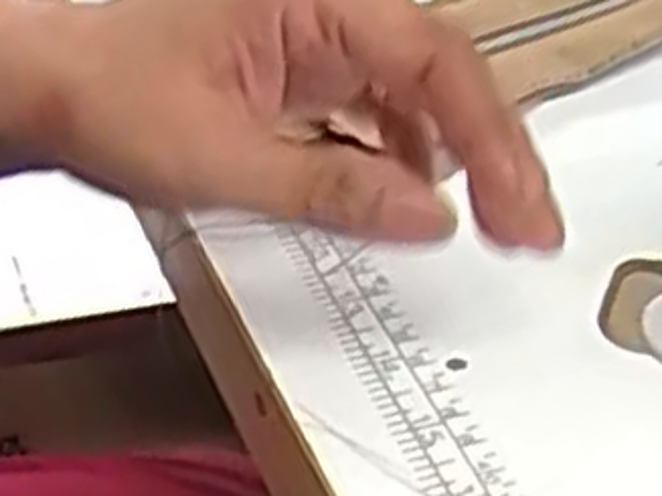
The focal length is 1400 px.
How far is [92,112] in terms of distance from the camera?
0.33 meters

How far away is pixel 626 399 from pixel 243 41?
14.1 cm

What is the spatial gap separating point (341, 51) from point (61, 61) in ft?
0.22

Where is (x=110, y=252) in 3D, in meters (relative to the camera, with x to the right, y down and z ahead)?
(-0.120, 0.002, 0.756)

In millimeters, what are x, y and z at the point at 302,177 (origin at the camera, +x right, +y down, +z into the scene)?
(-7, -16, 326)

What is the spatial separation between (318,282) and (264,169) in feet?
0.25

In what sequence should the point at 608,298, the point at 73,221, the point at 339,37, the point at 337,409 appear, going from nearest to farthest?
the point at 339,37, the point at 337,409, the point at 608,298, the point at 73,221

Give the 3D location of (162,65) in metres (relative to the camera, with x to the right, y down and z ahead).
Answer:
(-0.040, -0.043, 0.330)

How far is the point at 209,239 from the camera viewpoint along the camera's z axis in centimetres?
40.1

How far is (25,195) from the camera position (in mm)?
780

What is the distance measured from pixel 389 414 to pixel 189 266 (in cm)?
8.1

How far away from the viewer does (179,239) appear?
0.41 meters

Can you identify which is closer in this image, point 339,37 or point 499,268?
point 339,37

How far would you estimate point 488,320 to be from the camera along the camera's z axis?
391 millimetres

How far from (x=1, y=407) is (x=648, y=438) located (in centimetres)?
73.8

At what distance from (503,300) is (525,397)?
0.04 m

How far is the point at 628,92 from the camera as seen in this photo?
48.9 cm

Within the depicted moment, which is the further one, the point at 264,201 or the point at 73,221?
the point at 73,221

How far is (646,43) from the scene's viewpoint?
0.48 meters

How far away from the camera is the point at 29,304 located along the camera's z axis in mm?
765

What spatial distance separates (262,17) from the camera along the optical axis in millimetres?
323

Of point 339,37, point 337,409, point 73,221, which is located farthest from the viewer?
point 73,221
